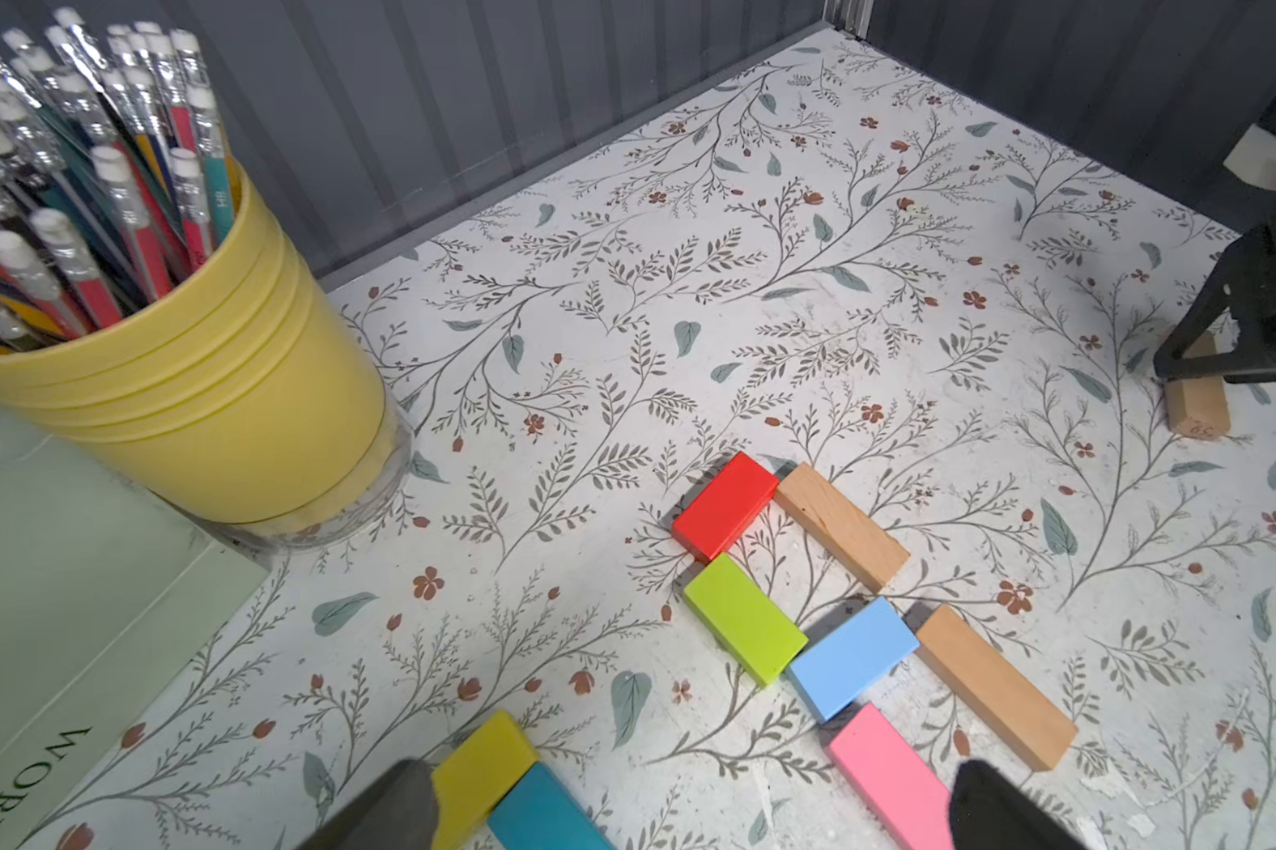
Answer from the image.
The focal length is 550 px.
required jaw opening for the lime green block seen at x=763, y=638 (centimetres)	3.1
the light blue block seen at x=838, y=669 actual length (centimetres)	6.2
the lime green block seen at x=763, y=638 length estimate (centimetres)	5.9
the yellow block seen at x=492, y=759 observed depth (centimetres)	24.3
